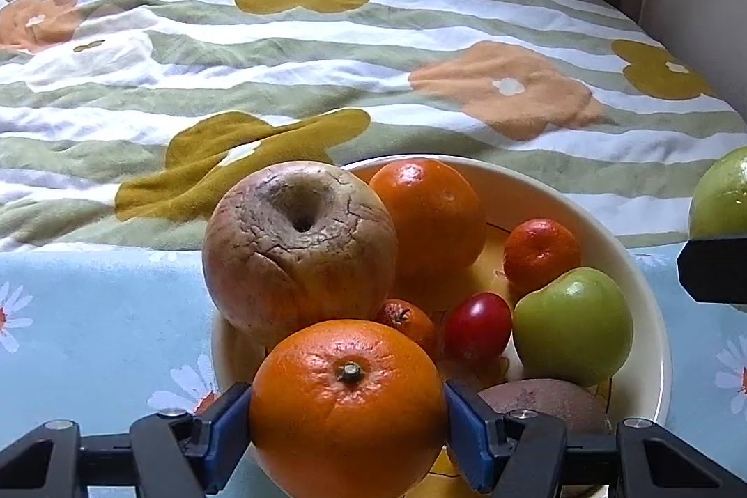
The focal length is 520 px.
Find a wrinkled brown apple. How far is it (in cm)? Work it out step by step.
Pixel: (301, 239)
Opposite edges: (204, 276), (391, 221)
Span in pixels = √((391 - 204)² + (276 - 221)²) = 195 px
Actual span ≈ 6.8 cm
Depth = focal length · actual span / span in pixels = 520 · 6.8 / 195 = 18.1 cm
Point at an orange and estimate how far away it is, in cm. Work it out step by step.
Pixel: (348, 409)
Opposite edges: (249, 415), (446, 415)
Span in pixels = 446 - 249 = 197 px
Actual span ≈ 5.0 cm
Depth = focal length · actual span / span in pixels = 520 · 5.0 / 197 = 13.2 cm
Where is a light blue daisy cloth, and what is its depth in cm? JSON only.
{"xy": [3, 343], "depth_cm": 22.9}
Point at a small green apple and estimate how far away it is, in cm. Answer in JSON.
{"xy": [572, 331], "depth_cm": 19.2}
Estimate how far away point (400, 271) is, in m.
0.23
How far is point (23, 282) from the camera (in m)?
0.26
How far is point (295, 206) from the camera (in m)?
0.18
